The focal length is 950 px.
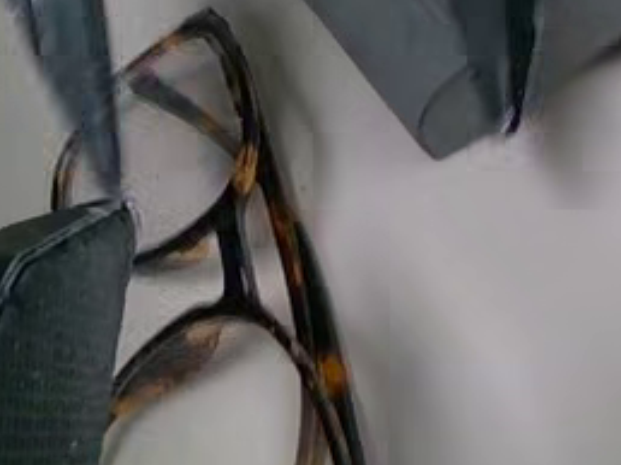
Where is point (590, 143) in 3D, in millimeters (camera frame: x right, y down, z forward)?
(59, -19, 197)

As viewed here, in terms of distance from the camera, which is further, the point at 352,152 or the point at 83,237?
the point at 352,152

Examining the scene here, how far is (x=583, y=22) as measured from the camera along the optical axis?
0.198m

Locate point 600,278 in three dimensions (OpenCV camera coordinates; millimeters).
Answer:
(56, 9, 180)

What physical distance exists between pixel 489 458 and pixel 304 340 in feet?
0.127

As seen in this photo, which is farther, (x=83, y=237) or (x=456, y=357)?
(x=456, y=357)

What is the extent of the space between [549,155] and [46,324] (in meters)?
0.139

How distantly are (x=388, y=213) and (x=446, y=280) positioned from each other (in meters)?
0.019

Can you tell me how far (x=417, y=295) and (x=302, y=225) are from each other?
27 mm

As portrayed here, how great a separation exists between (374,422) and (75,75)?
0.077 m

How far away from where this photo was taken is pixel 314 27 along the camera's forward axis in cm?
21.6

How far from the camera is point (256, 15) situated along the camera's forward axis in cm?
21.7

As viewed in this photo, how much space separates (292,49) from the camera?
8.35 inches

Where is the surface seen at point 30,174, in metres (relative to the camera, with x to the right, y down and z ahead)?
(-0.056, -0.012, 0.195)

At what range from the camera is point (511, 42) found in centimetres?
15.9

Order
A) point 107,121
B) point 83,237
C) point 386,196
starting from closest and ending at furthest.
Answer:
point 83,237
point 107,121
point 386,196

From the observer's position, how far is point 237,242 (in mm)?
181

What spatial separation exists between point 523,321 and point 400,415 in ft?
0.097

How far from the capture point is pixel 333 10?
0.210 meters

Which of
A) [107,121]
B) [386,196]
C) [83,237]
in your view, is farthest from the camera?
[386,196]

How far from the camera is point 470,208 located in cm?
19.0

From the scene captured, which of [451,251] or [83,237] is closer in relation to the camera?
[83,237]

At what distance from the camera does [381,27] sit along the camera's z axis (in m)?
0.201
